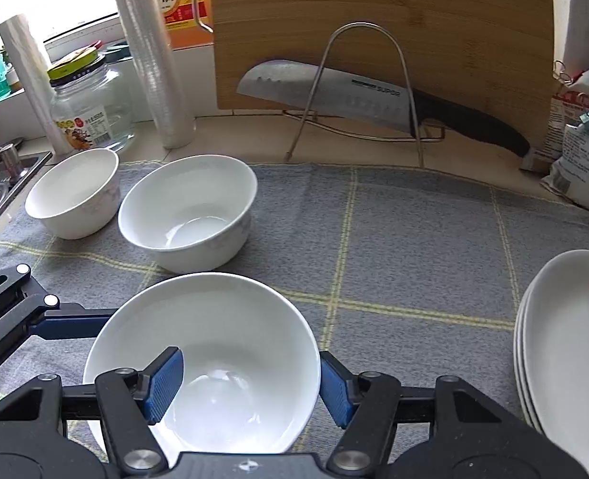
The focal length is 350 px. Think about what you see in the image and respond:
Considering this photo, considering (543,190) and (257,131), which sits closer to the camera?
(543,190)

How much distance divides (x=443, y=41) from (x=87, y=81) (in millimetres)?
405

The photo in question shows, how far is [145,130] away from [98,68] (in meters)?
0.125

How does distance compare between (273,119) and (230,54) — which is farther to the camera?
(273,119)

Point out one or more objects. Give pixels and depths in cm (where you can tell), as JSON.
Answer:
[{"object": "grey checked cloth", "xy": [403, 257], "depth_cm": 27.8}, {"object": "wire rack", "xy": [337, 90]}, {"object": "cutting board", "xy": [380, 19], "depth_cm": 28.6}]

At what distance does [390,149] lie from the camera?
1.248ft

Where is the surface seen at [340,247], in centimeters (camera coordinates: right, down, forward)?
(3.7, 0.6, 28.9)

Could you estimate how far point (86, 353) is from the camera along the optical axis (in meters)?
0.231

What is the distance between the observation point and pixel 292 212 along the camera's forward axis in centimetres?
32.0

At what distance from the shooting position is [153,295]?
0.507ft

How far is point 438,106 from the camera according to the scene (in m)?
0.299

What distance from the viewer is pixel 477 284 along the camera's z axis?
0.255 m

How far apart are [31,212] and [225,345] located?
10.51 inches

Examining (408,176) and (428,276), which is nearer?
(428,276)

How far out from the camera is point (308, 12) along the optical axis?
0.973 ft

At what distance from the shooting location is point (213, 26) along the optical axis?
321 millimetres

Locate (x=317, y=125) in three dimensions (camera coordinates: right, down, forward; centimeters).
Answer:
(2.9, -13.2, 40.0)

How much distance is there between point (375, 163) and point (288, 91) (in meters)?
0.116
